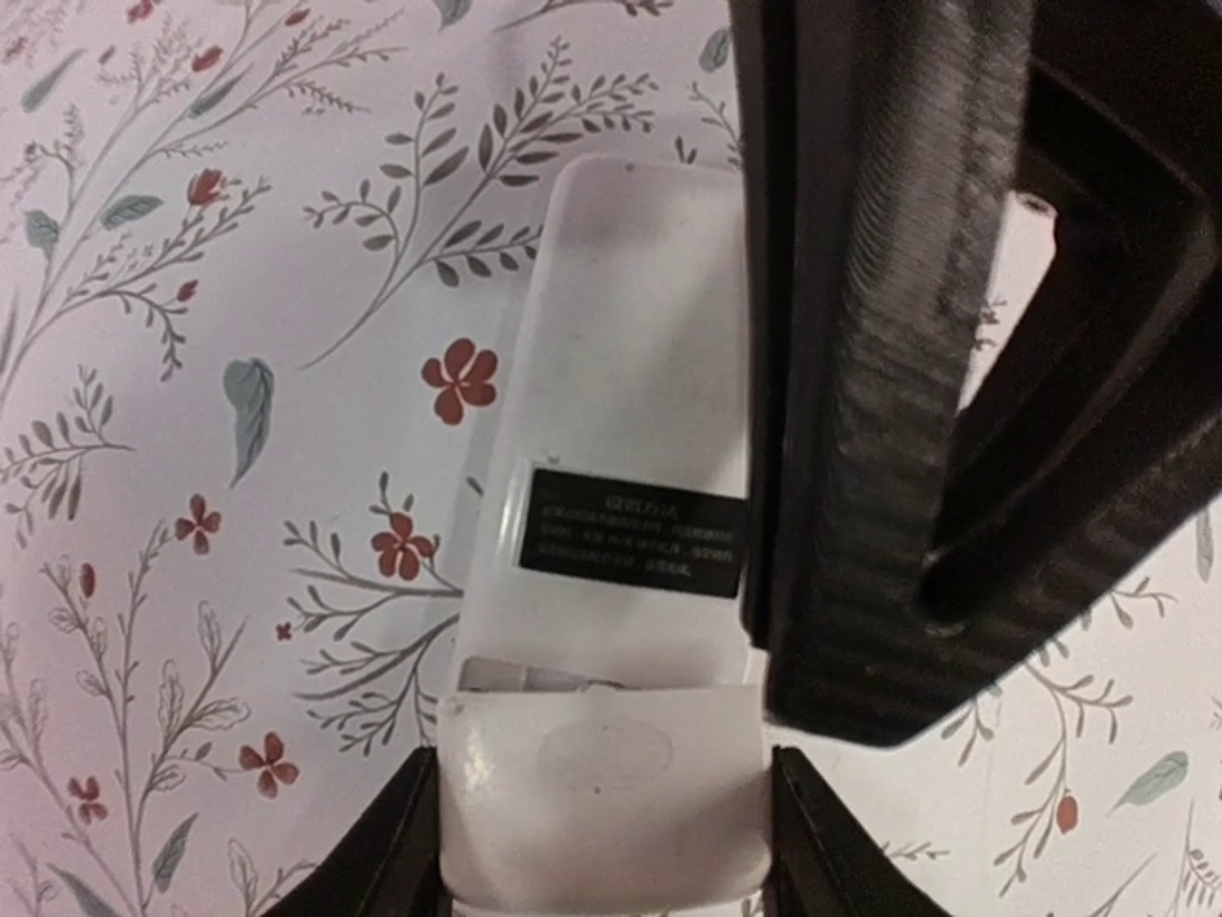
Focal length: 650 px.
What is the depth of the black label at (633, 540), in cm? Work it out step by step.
Physical size ≈ 1.6 cm
Edges: (627, 583), (642, 486)
Size in pixels = √((642 - 627)² + (583 - 486)²) = 98 px
Depth = focal length × physical size / size in pixels = 650 × 1.6 / 98 = 10.6 cm
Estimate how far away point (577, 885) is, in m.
0.08
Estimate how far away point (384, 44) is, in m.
0.15
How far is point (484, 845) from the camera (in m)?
0.08
